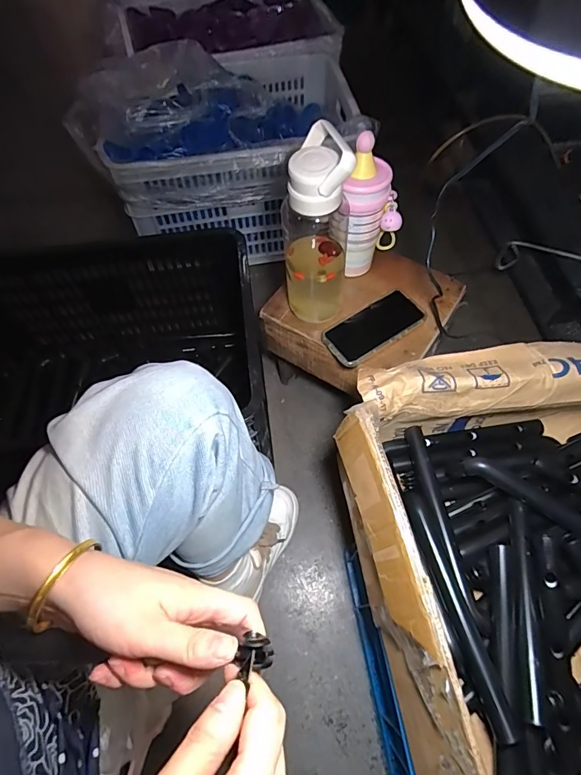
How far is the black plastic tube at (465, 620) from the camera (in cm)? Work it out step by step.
Edges: (406, 492), (512, 745)
True span ~ 29.5 cm
Span in pixels = sqrt((512 - 406)**2 + (745 - 492)**2) = 274 px
Focal length ~ 420 px
Depth = focal length * true span / span in pixels = 420 * 29.5 / 274 = 45.2 cm
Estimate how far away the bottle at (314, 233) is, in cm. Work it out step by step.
Edges: (324, 120), (305, 322)
True span ~ 29.0 cm
Span in pixels = sqrt((324 - 305)**2 + (322 - 120)**2) = 203 px
Depth = focal length * true span / span in pixels = 420 * 29.0 / 203 = 60.0 cm
